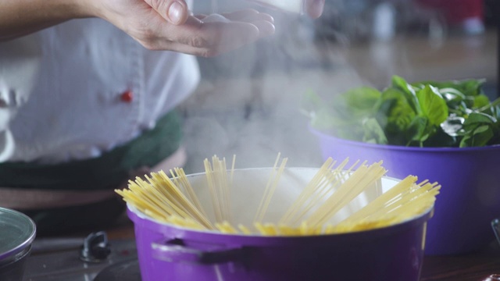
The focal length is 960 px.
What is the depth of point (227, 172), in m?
0.881
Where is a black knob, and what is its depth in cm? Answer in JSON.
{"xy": [95, 247], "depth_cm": 97.8}
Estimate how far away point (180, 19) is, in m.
0.879
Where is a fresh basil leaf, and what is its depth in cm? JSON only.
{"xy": [396, 109], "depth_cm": 102.6}
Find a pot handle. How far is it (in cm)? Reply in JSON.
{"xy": [194, 253], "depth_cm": 70.2}
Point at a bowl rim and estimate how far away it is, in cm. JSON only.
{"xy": [269, 240], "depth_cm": 70.5}
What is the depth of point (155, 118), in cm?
131.4
